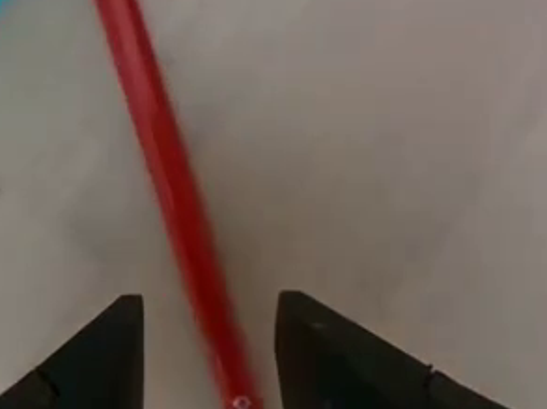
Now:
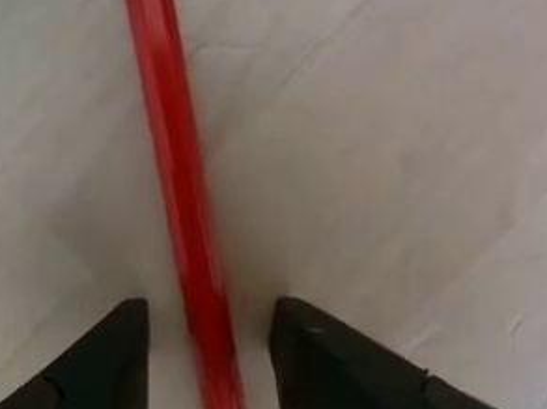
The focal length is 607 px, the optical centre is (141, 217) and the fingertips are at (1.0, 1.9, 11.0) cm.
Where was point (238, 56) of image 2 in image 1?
[207, 65]
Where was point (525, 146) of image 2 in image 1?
[484, 113]
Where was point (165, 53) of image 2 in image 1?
[141, 69]
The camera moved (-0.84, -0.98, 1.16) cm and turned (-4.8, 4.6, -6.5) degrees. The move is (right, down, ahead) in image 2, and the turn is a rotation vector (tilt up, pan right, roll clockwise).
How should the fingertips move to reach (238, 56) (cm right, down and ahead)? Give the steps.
Same point in image 1: (207, 65)
Lens distortion: small
With the camera's turn undone = (207, 65) rotated by (4.8, -4.6, 6.5) degrees = (179, 17)
Shift in x = 179 - 238 = -59 px
Pixels from centre = 179 - 141 = 38 px
Depth = (focal length * move right - pixels from centre * move ahead) / shift = (607 * (-0.84) - 38 * 1.16) / (-59) = (-509.88 - 44.08) / (-59) = -553.96 / (-59) = 9.4 cm
Right of the camera = (x - centre x) * depth / focal length = (238 - 141) * 9.4 / 607 = 1.5 cm
Down from the camera = (y - centre y) * depth / focal length = (56 - 217) * 9.4 / 607 = -2.5 cm
Offset = (right, down, depth) - fingertips = (1.5, -2.5, 9.4) - (1.0, 1.9, 11.0) = (0.5, -4.4, -1.6) cm
If I closed now, would that point be between the fingertips? no
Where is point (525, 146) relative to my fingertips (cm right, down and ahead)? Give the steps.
Same point in image 1: (484, 113)
Lens distortion: small
With the camera's turn undone = (484, 113) rotated by (4.8, -4.6, 6.5) degrees = (439, 101)
Shift in x = 439 - 525 = -86 px
Pixels from centre = 439 - 141 = 298 px
Depth = (focal length * move right - pixels from centre * move ahead) / shift = (607 * (-0.84) - 298 * 1.16) / (-86) = (-509.88 - 345.68) / (-86) = -855.56 / (-86) = 9.9 cm
Right of the camera = (x - centre x) * depth / focal length = (525 - 141) * 9.9 / 607 = 6.3 cm
Down from the camera = (y - centre y) * depth / focal length = (146 - 217) * 9.9 / 607 = -1.2 cm
Offset = (right, down, depth) - fingertips = (6.3, -1.2, 9.9) - (1.0, 1.9, 11.0) = (5.3, -3.1, -1.1) cm
If I closed now, would that point be between the fingertips? no
